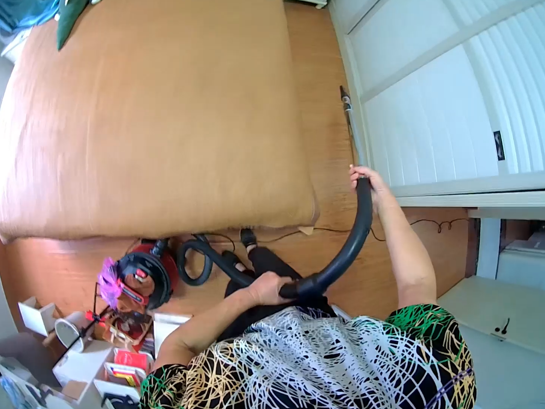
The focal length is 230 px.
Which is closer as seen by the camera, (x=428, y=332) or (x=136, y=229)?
(x=428, y=332)

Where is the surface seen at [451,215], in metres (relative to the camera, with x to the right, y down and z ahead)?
(1.806, 0.119, 1.810)

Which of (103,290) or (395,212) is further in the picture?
(103,290)

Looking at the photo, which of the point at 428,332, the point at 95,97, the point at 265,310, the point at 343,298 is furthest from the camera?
the point at 343,298

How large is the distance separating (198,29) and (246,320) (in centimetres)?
124.9

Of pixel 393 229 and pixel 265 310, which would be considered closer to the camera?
pixel 393 229

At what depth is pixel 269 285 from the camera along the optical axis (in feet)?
1.771

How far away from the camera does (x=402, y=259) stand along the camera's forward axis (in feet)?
1.341

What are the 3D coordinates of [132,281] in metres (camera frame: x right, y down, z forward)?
(-0.588, 0.324, 0.798)

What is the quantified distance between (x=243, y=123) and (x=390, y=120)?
941 mm

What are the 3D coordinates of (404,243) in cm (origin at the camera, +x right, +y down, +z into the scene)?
(27.7, 8.4, 42.4)

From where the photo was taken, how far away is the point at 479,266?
210.2 centimetres

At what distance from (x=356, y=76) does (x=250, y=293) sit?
1.650 m

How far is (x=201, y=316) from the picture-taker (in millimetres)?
431

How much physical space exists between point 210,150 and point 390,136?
3.532ft

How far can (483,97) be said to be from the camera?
0.572 m

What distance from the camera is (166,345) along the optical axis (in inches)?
13.67

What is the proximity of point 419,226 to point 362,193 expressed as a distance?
185.6cm

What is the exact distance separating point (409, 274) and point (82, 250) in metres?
1.754

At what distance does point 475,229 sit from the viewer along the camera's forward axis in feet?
6.388

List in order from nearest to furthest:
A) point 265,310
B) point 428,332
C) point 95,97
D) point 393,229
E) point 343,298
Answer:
point 428,332 → point 393,229 → point 265,310 → point 95,97 → point 343,298

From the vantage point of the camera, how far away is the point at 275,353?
0.259 meters

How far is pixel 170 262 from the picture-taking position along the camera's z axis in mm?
1085
